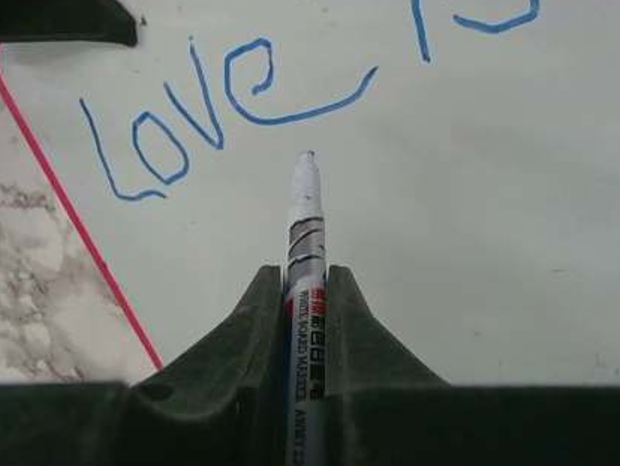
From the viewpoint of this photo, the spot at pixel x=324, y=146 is 263 millimeters away.
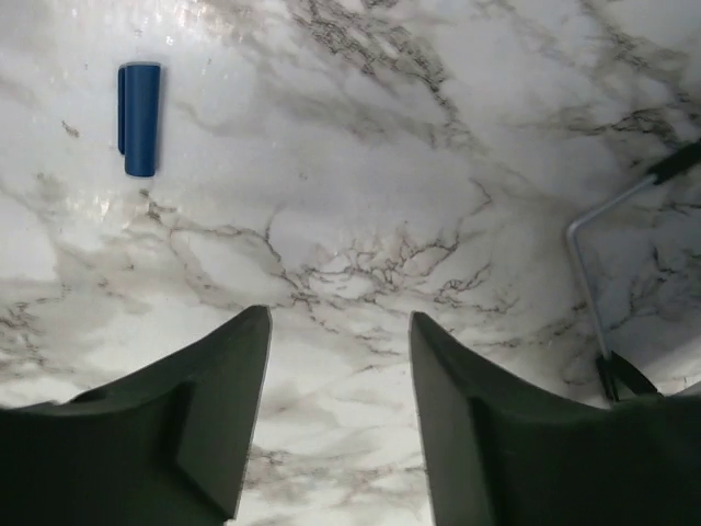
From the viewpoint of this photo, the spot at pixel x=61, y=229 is 175 millimeters away.
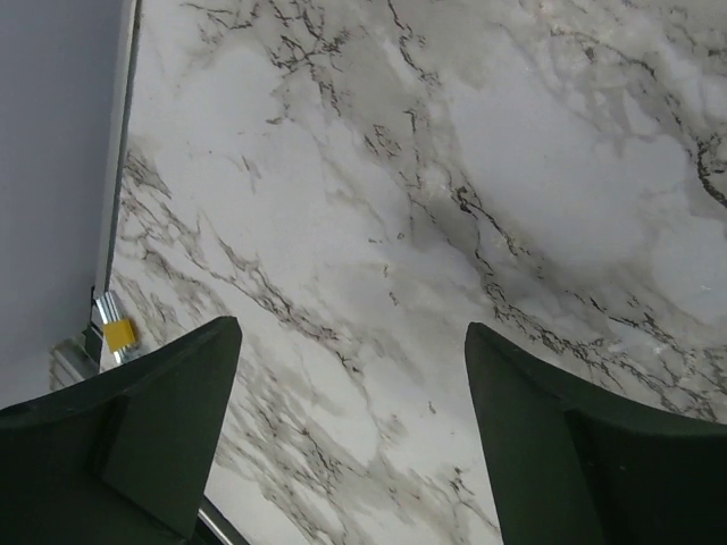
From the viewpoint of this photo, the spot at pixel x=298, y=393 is 247 millimeters away.
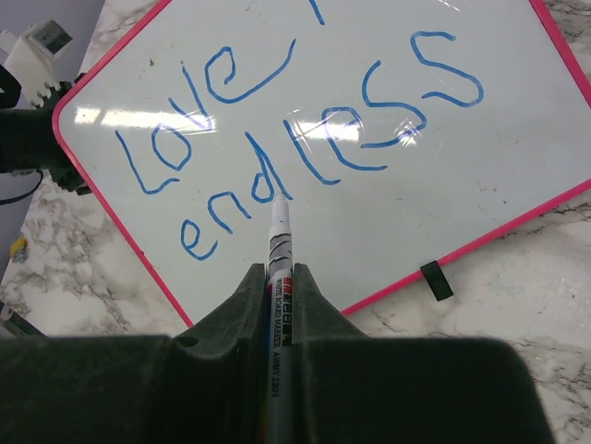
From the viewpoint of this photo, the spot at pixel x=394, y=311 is 305 millimeters away.
